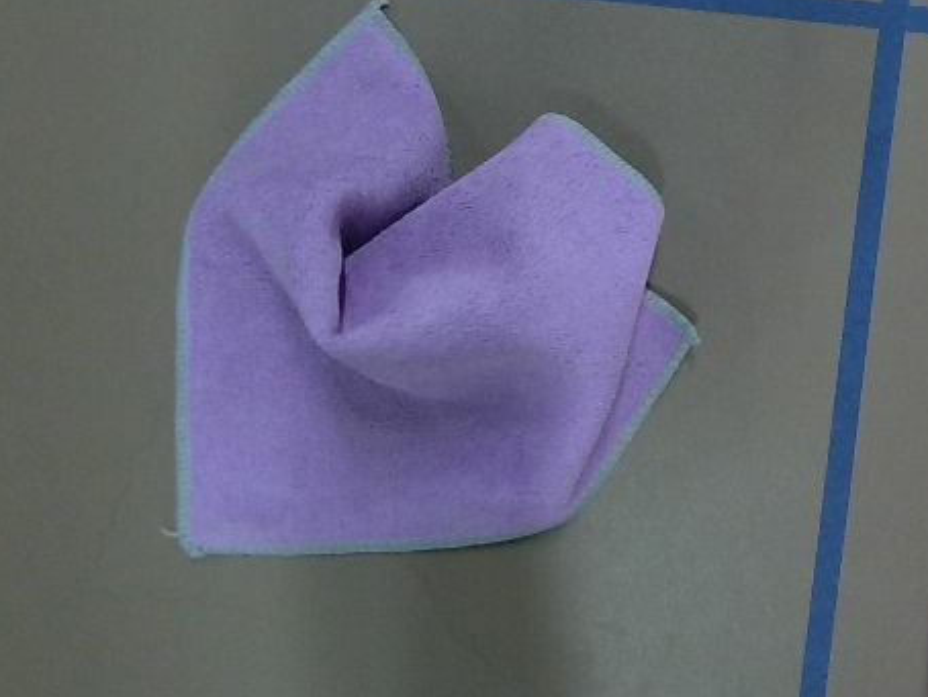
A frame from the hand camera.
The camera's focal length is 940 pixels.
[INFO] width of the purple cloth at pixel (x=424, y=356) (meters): 0.183
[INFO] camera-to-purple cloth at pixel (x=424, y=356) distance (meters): 0.307
